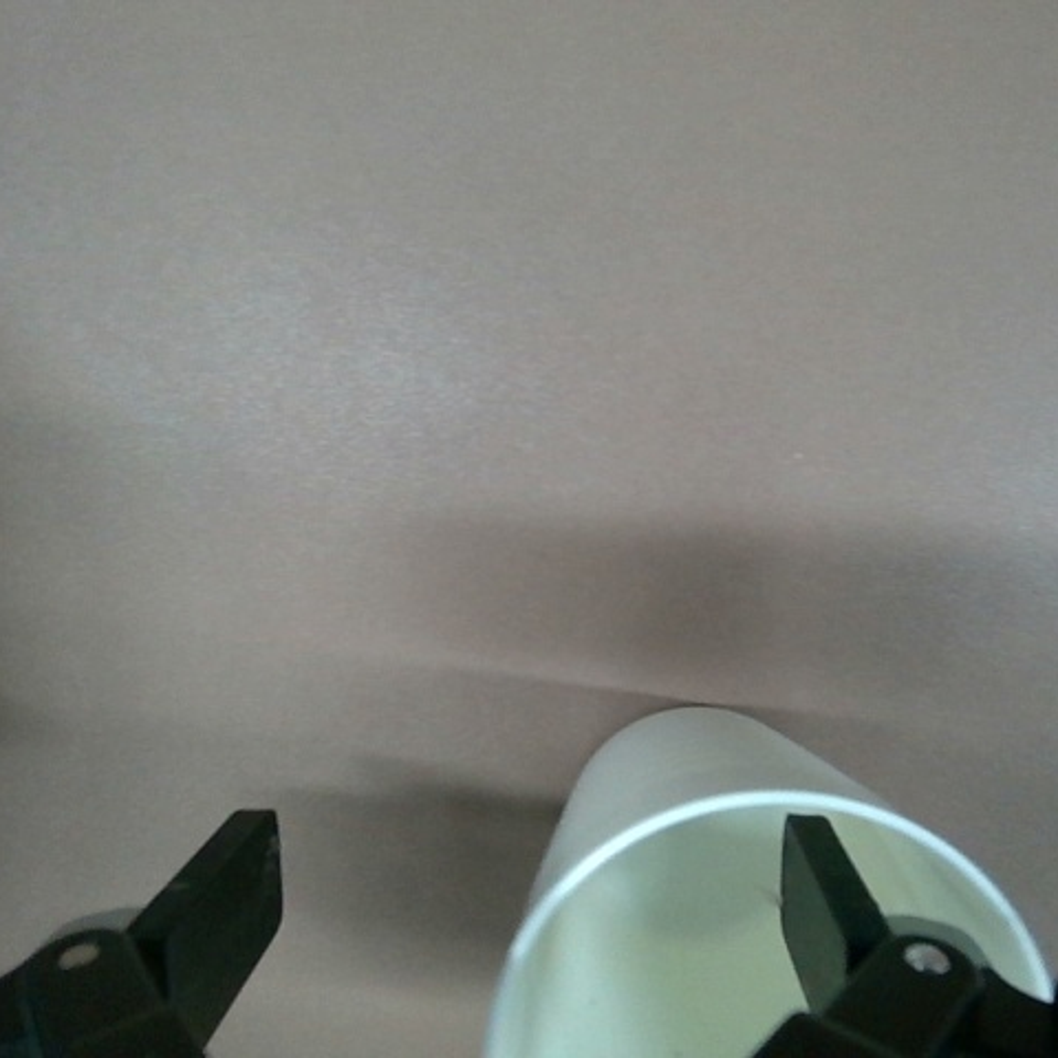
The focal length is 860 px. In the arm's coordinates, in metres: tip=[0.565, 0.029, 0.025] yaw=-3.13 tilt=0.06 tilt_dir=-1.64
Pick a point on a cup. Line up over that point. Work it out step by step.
Cup: pixel (649, 948)
Spot straight below the gripper: (530, 861)
Error right in the image ≈ 0.025 m
Error up in the image ≈ -0.031 m
Image right, in the arm's axes = (cos(yaw), sin(yaw)) = (cos(-3.13), sin(-3.13)) = (-1.000, -0.012)
Image up, in the arm's axes = (-sin(yaw), cos(yaw)) = (0.012, -1.000)
Move = error right · image right + error up · image up = 0.025 · (-1.000, -0.012) + (-0.031) · (0.012, -1.000) = (-0.025, 0.031) m
Target = tip + move = (0.565, 0.029) + (-0.025, 0.031) = (0.540, 0.060) m
Distance to move = √((-0.025)² + 0.031²) = 0.040 m
Already lined up (within 0.02 m)? 0.040 ≥ 0.02, so no
